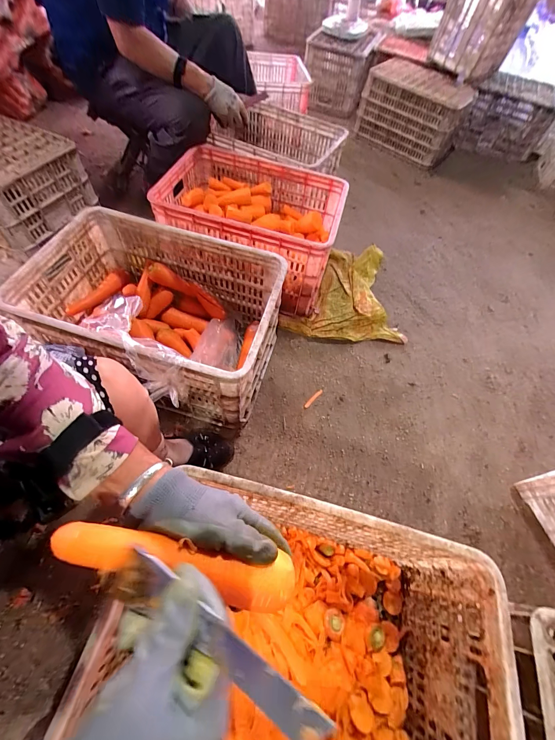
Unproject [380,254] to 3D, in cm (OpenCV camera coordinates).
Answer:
(37.7, -42.2, 111.4)

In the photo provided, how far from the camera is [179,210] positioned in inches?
31.25

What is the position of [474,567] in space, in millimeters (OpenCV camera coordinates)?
(298, 299, 461)

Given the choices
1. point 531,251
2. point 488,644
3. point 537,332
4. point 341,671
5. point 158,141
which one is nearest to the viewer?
point 488,644

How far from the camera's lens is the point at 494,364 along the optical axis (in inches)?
37.88

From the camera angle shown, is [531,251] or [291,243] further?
[531,251]

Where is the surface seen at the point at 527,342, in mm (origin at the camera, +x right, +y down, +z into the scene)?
(838, -91, 1021)

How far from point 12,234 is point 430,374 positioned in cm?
126.2

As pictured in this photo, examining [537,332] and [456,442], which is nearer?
[456,442]

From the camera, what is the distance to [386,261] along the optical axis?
114.6 cm

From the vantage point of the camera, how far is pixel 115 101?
37.54 inches

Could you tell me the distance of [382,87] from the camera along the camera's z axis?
1544mm

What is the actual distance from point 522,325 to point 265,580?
4.010 ft

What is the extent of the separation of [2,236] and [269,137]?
104.4 centimetres

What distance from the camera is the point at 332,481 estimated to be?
2.444ft

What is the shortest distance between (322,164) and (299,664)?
1.265 meters

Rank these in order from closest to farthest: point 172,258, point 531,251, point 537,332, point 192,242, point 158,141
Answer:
point 192,242, point 172,258, point 158,141, point 537,332, point 531,251

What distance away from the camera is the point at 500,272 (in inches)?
47.82

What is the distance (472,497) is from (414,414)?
241 millimetres

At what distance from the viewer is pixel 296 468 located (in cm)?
75.2

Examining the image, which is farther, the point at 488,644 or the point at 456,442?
the point at 456,442

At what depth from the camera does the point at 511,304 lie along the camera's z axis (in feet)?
3.675

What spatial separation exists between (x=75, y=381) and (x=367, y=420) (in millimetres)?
712
